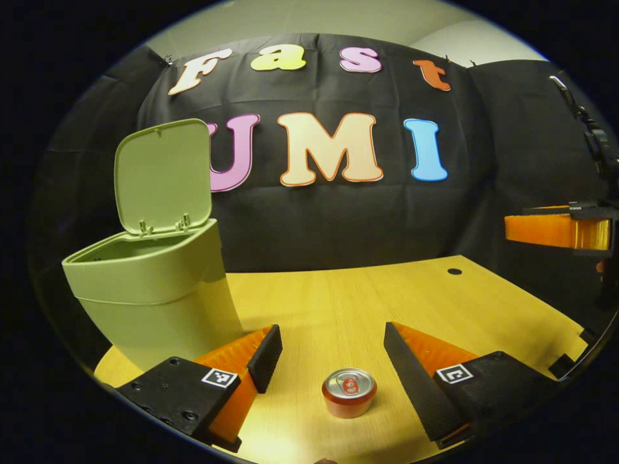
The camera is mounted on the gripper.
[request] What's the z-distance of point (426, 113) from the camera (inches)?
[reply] 22.7 in
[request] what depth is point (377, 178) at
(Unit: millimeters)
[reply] 642 mm
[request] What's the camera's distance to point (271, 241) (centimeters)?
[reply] 71.8 cm
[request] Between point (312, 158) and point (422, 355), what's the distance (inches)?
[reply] 25.7 in
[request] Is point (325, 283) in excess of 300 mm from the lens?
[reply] yep
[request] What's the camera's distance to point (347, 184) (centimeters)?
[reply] 64.9 cm
